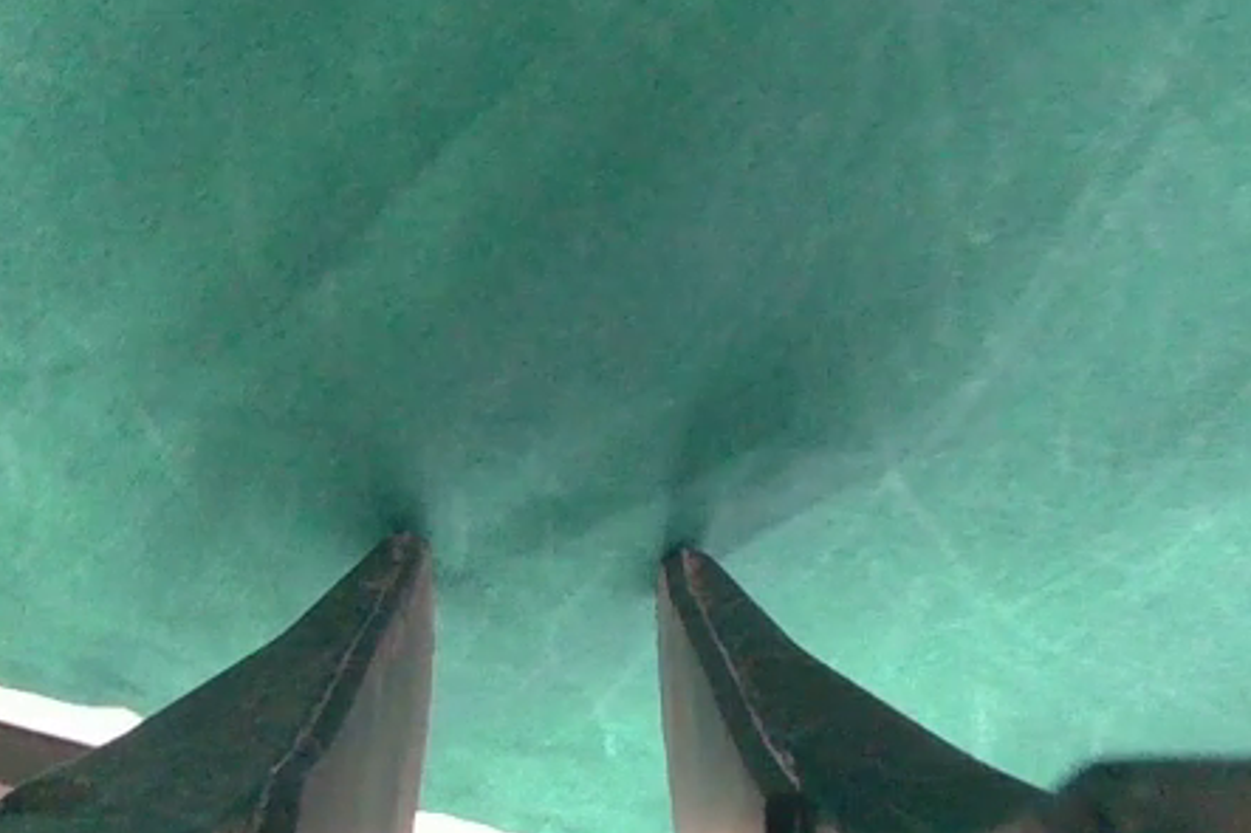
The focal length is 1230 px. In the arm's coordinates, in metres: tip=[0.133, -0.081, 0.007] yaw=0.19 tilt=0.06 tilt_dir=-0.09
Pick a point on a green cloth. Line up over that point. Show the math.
Green cloth: pixel (989, 168)
Going straight down, the gripper lands at: (538, 557)
Offset right in the image: about 0.038 m
Offset up in the image: about 0.062 m
Image right, in the arm's axes = (cos(yaw), sin(yaw)) = (cos(0.19), sin(0.19)) = (0.982, 0.189)
Image up, in the arm's axes = (-sin(yaw), cos(yaw)) = (-0.189, 0.982)
Move = offset right * image right + offset up * image up = 0.038 * (0.982, 0.189) + 0.062 * (-0.189, 0.982) = (0.026, 0.068) m
Target = tip + move = (0.133, -0.081) + (0.026, 0.068) = (0.159, -0.013) m
Distance to move = sqrt(0.026^2 + 0.068^2) = 0.073 m
Lined up already (within 0.02 m)? 0.073 >= 0.02, so no
